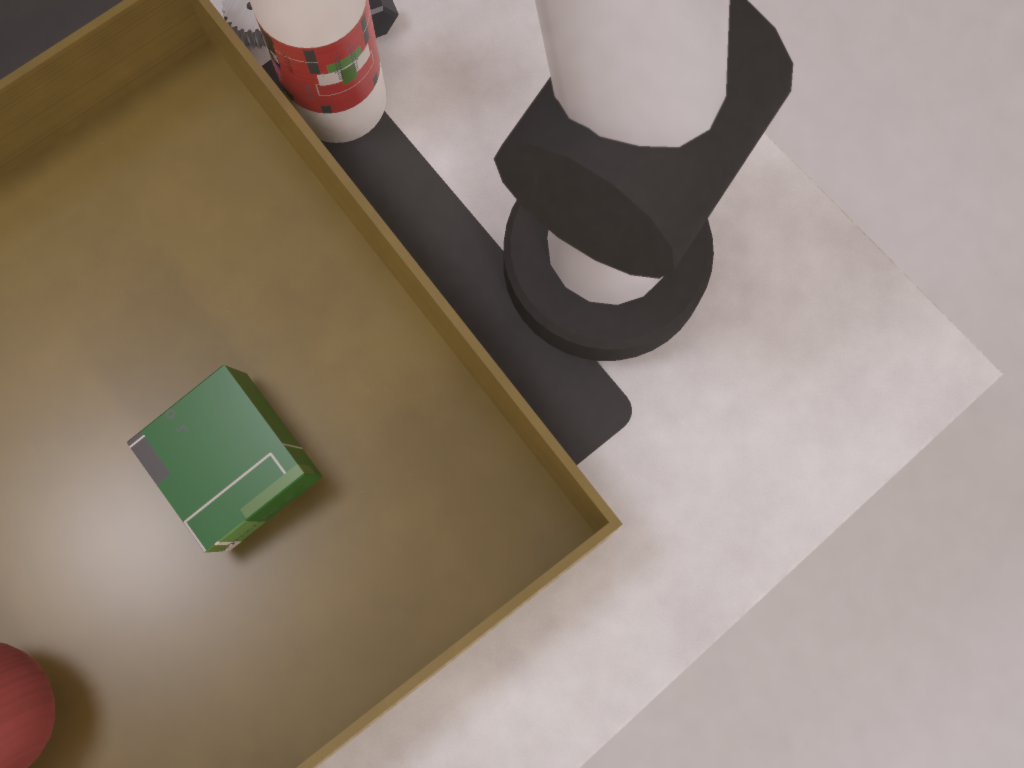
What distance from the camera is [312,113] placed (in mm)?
677

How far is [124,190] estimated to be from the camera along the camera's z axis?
2.303ft

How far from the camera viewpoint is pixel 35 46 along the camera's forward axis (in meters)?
1.131

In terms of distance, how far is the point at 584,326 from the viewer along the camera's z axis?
25.67 inches

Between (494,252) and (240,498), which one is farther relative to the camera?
(494,252)

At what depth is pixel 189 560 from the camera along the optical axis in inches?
25.70

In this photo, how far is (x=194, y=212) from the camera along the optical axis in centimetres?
69.9

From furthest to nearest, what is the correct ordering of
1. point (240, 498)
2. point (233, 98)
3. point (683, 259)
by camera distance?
point (233, 98)
point (683, 259)
point (240, 498)

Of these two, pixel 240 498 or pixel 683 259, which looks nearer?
pixel 240 498

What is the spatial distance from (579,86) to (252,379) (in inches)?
12.53

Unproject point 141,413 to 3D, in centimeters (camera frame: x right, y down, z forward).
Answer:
(-21.5, 1.7, 67.1)

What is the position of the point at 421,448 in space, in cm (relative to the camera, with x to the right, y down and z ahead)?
(-5.2, 3.7, 66.9)

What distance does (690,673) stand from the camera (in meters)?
1.301

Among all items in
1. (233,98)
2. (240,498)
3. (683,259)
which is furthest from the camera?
(233,98)

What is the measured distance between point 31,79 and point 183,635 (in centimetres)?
32.2

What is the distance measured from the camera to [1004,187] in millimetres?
1438

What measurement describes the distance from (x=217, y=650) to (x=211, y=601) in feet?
0.089

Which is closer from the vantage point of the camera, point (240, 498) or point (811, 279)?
point (240, 498)

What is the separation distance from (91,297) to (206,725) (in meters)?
0.257

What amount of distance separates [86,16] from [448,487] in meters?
0.750

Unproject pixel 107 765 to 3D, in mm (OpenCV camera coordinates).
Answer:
(-219, 207, 628)

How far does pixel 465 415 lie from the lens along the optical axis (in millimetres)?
674

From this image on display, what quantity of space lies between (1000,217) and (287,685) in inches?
44.73
